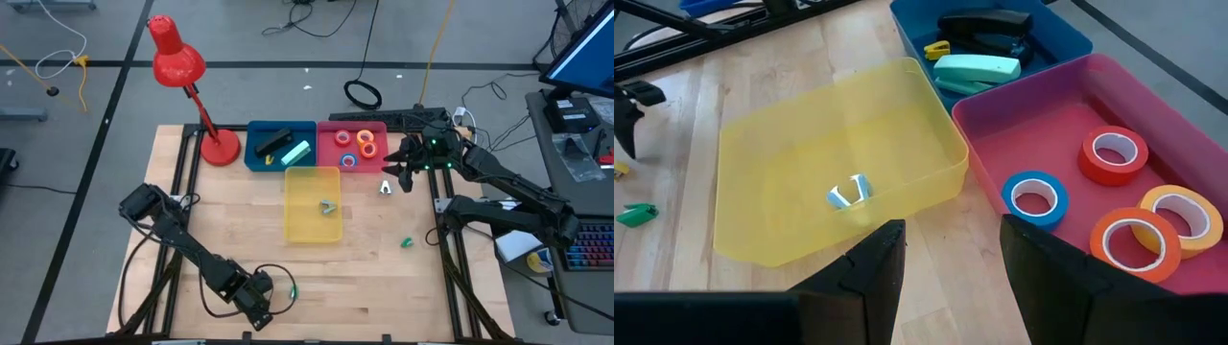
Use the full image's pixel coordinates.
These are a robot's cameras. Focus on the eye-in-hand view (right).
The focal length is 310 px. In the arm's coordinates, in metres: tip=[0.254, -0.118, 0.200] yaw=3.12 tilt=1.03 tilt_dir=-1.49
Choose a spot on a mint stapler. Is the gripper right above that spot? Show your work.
Mint stapler: at (976, 66)
Spot straight below the gripper: (971, 339)
Error right in the image: about 0.035 m
Error up in the image: about 0.290 m
Image right, in the arm's axes = (cos(yaw), sin(yaw)) = (cos(3.12), sin(3.12)) = (-1.000, 0.022)
Image up, in the arm's axes = (-sin(yaw), cos(yaw)) = (-0.022, -1.000)
Move = error right * image right + error up * image up = 0.035 * (-1.000, 0.022) + 0.290 * (-0.022, -1.000) = (-0.041, -0.289) m
New position = tip + move = (0.254, -0.118) + (-0.041, -0.289) = (0.213, -0.407) m
Length of the move = sqrt((-0.041)^2 + (-0.289)^2) = 0.292 m
Lined up (within 0.02 m)? 0.292 >= 0.02, so no
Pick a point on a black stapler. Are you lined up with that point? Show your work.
Black stapler: at (983, 28)
Spot straight below the gripper: (971, 339)
Error right in the image: about 0.054 m
Error up in the image: about 0.379 m
Image right, in the arm's axes = (cos(yaw), sin(yaw)) = (cos(3.12), sin(3.12)) = (-1.000, 0.022)
Image up, in the arm's axes = (-sin(yaw), cos(yaw)) = (-0.022, -1.000)
Move = error right * image right + error up * image up = 0.054 * (-1.000, 0.022) + 0.379 * (-0.022, -1.000) = (-0.062, -0.378) m
New position = tip + move = (0.254, -0.118) + (-0.062, -0.378) = (0.192, -0.496) m
Length of the move = sqrt((-0.062)^2 + (-0.378)^2) = 0.383 m
Lined up (within 0.02 m)? 0.383 >= 0.02, so no
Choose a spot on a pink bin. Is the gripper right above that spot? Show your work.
Pink bin: at (1035, 144)
Spot straight below the gripper: (971, 339)
Error right in the image: about 0.093 m
Error up in the image: about 0.201 m
Image right, in the arm's axes = (cos(yaw), sin(yaw)) = (cos(3.12), sin(3.12)) = (-1.000, 0.022)
Image up, in the arm's axes = (-sin(yaw), cos(yaw)) = (-0.022, -1.000)
Move = error right * image right + error up * image up = 0.093 * (-1.000, 0.022) + 0.201 * (-0.022, -1.000) = (-0.097, -0.199) m
New position = tip + move = (0.254, -0.118) + (-0.097, -0.199) = (0.157, -0.317) m
Length of the move = sqrt((-0.097)^2 + (-0.199)^2) = 0.221 m
Lined up (within 0.02 m)? 0.221 >= 0.02, so no
